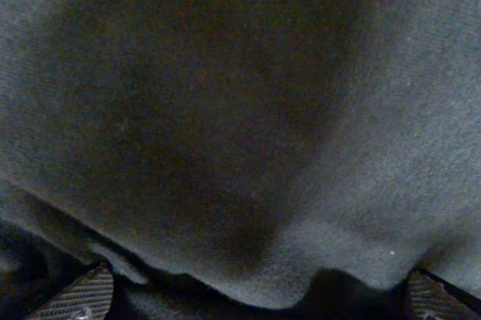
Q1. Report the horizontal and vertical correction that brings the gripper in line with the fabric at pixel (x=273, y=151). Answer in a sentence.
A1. For a straight-on approach to the fabric at pixel (x=273, y=151), shift the end effector 0.2 in to the right and 1.7 in up.

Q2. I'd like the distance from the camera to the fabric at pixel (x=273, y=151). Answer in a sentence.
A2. The fabric at pixel (x=273, y=151) appears at a camera distance of 3.1 in.

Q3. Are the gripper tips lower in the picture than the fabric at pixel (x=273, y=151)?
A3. Yes.

